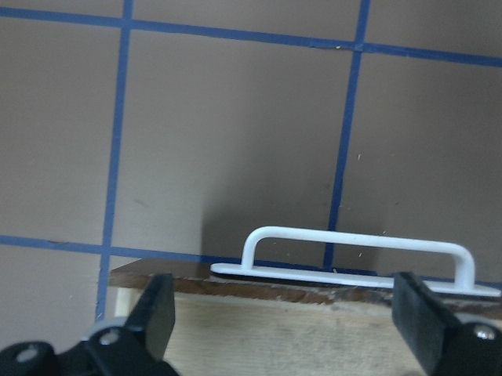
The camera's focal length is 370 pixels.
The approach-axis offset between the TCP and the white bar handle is 10 centimeters.
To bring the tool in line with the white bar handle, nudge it right.
